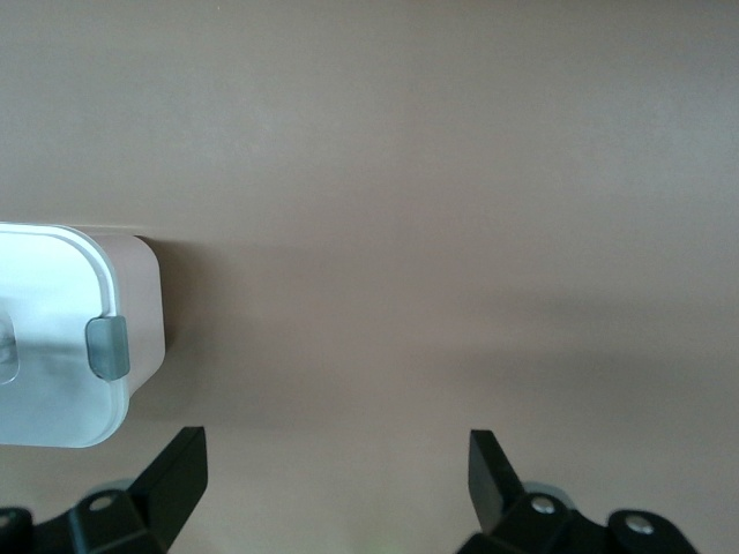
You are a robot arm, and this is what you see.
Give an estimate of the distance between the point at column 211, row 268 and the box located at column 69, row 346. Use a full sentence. The estimated distance from the box located at column 69, row 346 to the point at column 211, row 268 is 18.3 centimeters.
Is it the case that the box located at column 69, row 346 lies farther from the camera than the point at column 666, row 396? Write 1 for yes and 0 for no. 0
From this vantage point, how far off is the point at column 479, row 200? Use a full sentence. Along the camera's viewing axis, the point at column 479, row 200 is 53.9 centimeters out.
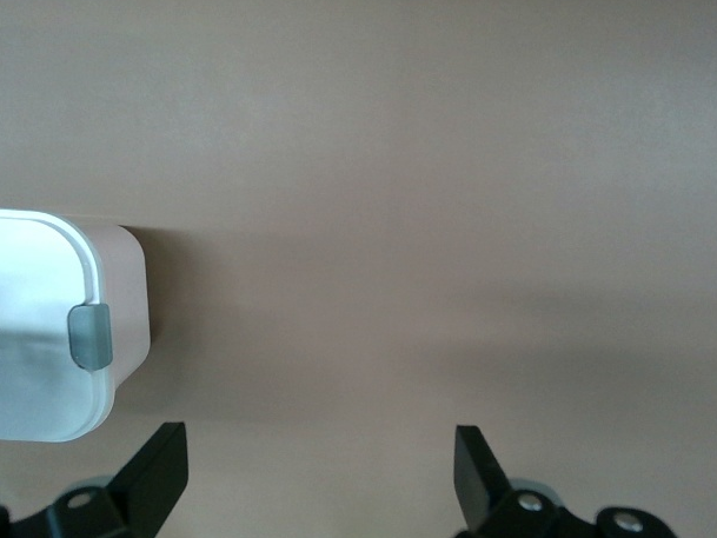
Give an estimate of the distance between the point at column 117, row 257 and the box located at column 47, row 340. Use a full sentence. The estimated distance from the box located at column 47, row 340 to the point at column 117, row 257 is 10.7 centimeters.
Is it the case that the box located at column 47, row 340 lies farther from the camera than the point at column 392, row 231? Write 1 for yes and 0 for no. 0
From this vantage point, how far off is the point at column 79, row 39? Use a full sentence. Along the camera's viewing axis, the point at column 79, row 39 is 53.2 centimeters out.
